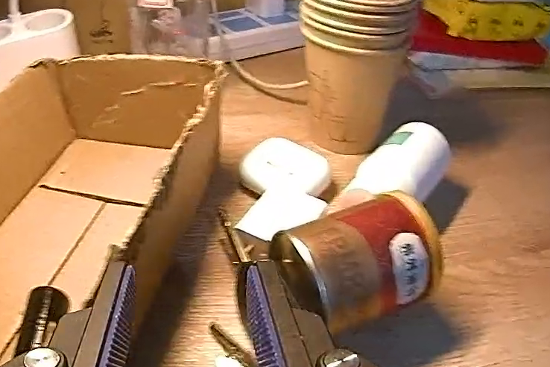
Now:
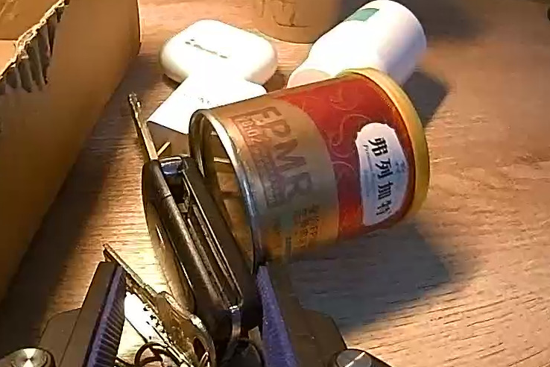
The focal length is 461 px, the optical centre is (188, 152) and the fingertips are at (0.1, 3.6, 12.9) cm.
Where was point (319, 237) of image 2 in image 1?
[368, 315]
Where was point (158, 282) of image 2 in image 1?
[248, 347]
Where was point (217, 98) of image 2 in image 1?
[291, 216]
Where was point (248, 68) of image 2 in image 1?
[309, 183]
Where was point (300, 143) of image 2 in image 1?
[355, 252]
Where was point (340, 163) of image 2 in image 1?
[381, 264]
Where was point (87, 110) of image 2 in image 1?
[184, 215]
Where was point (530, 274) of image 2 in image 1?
[524, 341]
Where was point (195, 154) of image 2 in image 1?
[272, 255]
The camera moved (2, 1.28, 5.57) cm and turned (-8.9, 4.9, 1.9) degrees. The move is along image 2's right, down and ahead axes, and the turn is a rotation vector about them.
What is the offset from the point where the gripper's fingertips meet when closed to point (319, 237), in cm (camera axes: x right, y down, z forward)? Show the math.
In image 1: (368, 315)
Lens distortion: too large to triangulate
Estimated depth ≈ 12.2 cm
Right of the camera = (x - centre x) × depth / focal length = (319 - 188) × 12.2 / 461 = 3.5 cm
Down from the camera = (y - centre y) × depth / focal length = (237 - 152) × 12.2 / 461 = 2.2 cm
From the fingertips = (right, down, depth) - fingertips = (3.5, 2.2, 12.2) - (0.1, 3.6, 12.9) = (3.4, -1.4, -0.7) cm
Between the fingers? maybe
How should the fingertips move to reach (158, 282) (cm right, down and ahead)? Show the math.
In image 1: (248, 347)
Lens distortion: too large to triangulate
Estimated depth ≈ 14.9 cm
Right of the camera = (x - centre x) × depth / focal length = (158 - 188) × 14.9 / 461 = -1.0 cm
Down from the camera = (y - centre y) × depth / focal length = (282 - 152) × 14.9 / 461 = 4.2 cm
From the fingertips = (right, down, depth) - fingertips = (-1.0, 4.2, 14.9) - (0.1, 3.6, 12.9) = (-1.1, 0.6, 2.0) cm
Between the fingers? no
